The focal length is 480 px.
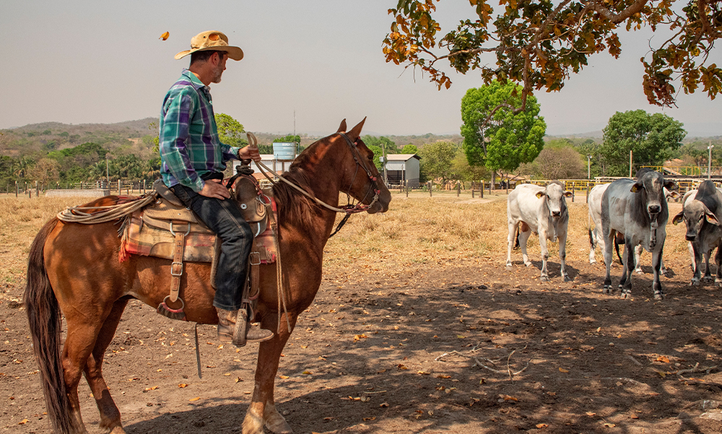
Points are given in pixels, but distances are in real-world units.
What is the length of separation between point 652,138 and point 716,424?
6751 centimetres

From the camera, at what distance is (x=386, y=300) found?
883 centimetres

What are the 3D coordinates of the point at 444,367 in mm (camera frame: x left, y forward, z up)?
(-966, 5605, -1748)

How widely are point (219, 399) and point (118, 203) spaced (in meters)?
2.20

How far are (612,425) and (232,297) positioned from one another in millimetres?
3289

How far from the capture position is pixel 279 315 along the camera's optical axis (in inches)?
154

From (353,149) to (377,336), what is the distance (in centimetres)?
340

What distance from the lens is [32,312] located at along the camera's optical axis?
3875mm

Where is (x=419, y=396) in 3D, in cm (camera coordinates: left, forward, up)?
(-58, 481, -178)

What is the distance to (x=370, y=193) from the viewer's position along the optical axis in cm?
456

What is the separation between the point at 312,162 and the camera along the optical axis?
14.5 feet

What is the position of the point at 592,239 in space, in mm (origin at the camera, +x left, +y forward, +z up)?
(-6042, 12633, -584)

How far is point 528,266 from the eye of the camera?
12.1 m

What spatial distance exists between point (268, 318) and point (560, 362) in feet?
12.1

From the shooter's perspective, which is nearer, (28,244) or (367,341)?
(367,341)

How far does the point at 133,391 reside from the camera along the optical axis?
5.07 meters

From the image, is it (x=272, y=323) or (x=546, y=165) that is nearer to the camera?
(x=272, y=323)

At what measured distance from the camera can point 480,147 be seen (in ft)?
193

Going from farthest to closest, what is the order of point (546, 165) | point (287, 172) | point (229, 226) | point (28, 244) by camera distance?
point (546, 165)
point (28, 244)
point (287, 172)
point (229, 226)

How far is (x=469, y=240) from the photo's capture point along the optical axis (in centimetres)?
1581

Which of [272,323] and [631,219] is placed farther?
[631,219]

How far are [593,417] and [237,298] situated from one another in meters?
3.23

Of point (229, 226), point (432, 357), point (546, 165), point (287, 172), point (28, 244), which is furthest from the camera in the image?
point (546, 165)
